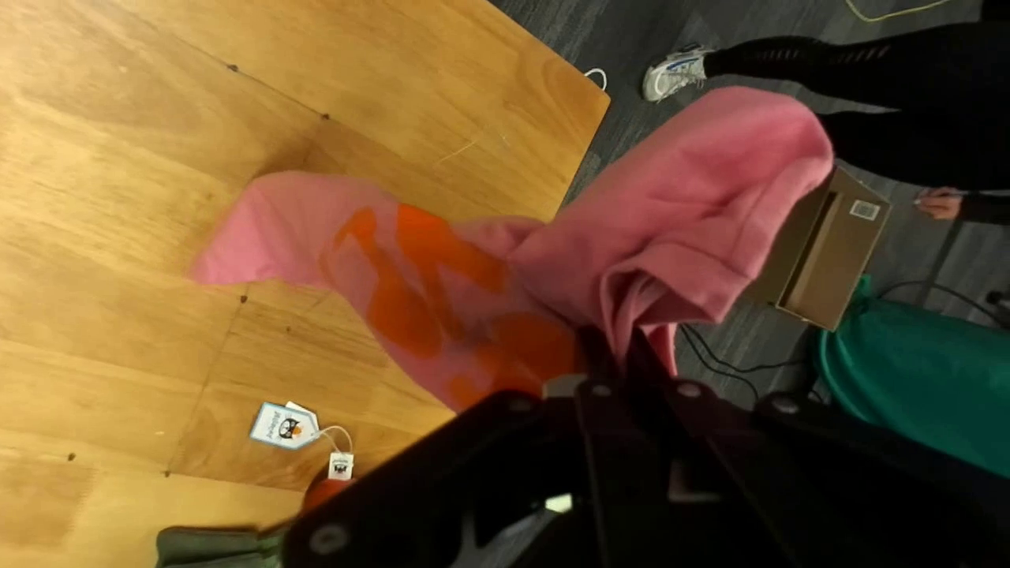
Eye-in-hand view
- Along its longest axis, how long is the small white tag at pixel (286, 428)?
- Roughly 5.3 centimetres.
- How wide should I open the fingers to get around the small white tag at pixel (286, 428)?
- Roughly 3.5 centimetres.
- What is the distance between the camera and the cloth at pixel (475, 293)?
- Roughly 18.1 centimetres.
